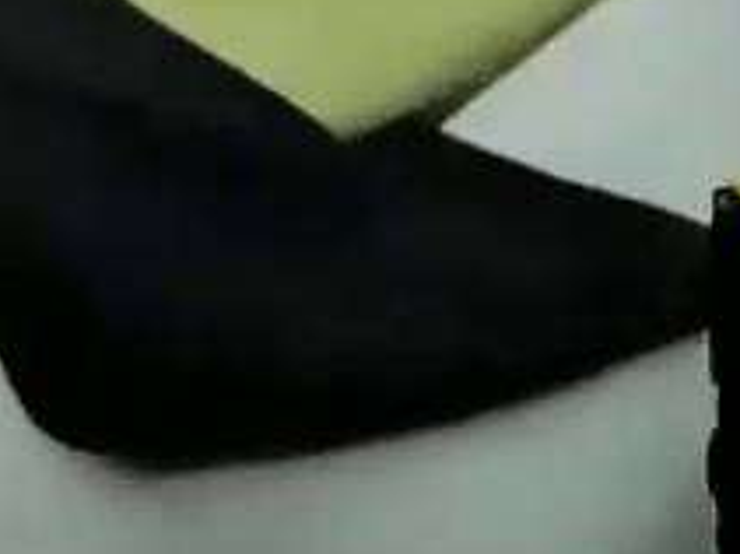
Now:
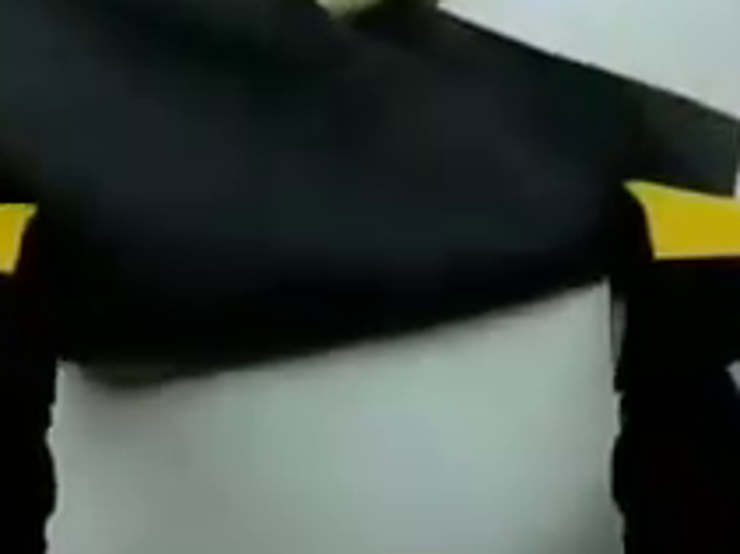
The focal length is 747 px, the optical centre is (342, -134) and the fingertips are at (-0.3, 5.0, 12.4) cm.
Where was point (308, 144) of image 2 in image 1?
[316, 266]
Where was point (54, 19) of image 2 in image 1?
[66, 135]
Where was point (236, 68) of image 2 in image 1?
[242, 186]
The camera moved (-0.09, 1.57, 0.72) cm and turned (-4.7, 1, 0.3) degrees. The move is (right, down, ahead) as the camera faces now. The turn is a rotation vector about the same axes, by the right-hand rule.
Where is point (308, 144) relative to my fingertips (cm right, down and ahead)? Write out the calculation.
Same point in image 1: (316, 266)
Lens distortion: too large to triangulate
Estimated depth ≈ 12.5 cm
Right of the camera ≈ -0.6 cm
Down from the camera ≈ 4.9 cm
Offset = (right, down, depth) - fingertips = (-0.6, 4.9, 12.5) - (-0.3, 5.0, 12.4) = (-0.3, -0.1, 0.1) cm
Between the fingers? yes
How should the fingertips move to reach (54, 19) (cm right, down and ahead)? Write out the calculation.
Same point in image 1: (66, 135)
Lens distortion: too large to triangulate
Estimated depth ≈ 13.7 cm
Right of the camera ≈ -5.7 cm
Down from the camera ≈ 3.0 cm
Offset = (right, down, depth) - fingertips = (-5.7, 3.0, 13.7) - (-0.3, 5.0, 12.4) = (-5.4, -2.0, 1.3) cm
Between the fingers? no
